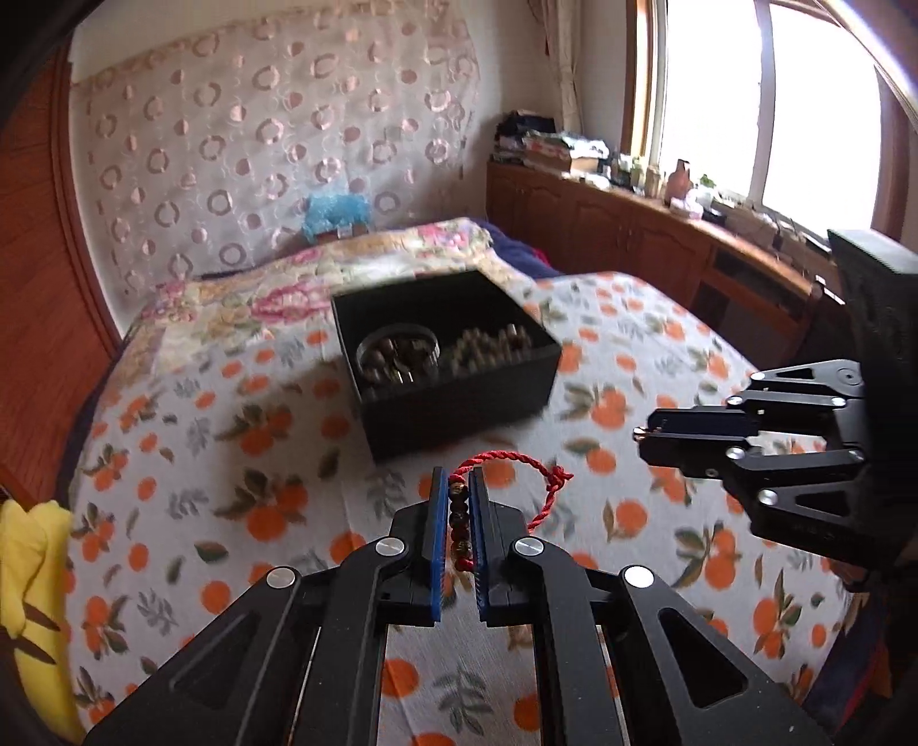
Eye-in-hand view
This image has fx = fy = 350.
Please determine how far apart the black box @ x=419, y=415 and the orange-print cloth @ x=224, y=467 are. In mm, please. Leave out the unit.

145

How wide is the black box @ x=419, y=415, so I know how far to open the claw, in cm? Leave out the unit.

13.6

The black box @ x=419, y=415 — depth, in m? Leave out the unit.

0.197

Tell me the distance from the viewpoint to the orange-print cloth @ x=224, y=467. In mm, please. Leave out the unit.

201

